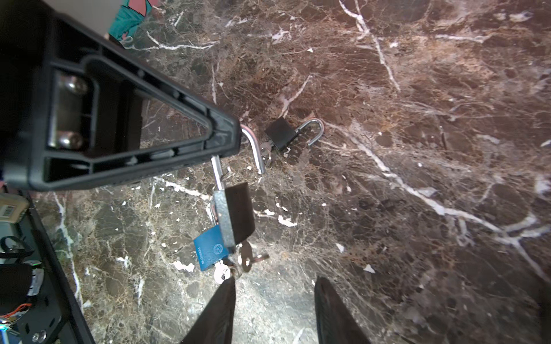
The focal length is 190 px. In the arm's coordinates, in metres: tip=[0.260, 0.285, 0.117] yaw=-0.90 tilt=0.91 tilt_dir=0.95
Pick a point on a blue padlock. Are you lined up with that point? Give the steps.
Blue padlock: at (211, 251)
Spot straight below the gripper: (307, 276)
Gap right in the picture ≈ -0.099 m
Gap up in the picture ≈ 0.022 m
Picture right, in the arm's axes = (cos(yaw), sin(yaw)) = (cos(-0.90), sin(-0.90)) = (0.622, -0.783)
Picture up, in the arm's axes = (-sin(yaw), cos(yaw)) = (0.783, 0.622)
Move = gap right * picture right + gap up * picture up = -0.099 * (0.622, -0.783) + 0.022 * (0.783, 0.622) = (-0.044, 0.091) m
New position = tip + move = (0.260, 0.285) + (-0.044, 0.091) = (0.216, 0.376) m
Length of the move = sqrt((-0.044)^2 + 0.091^2) = 0.101 m
Lined up (within 0.02 m)? 0.101 >= 0.02, so no
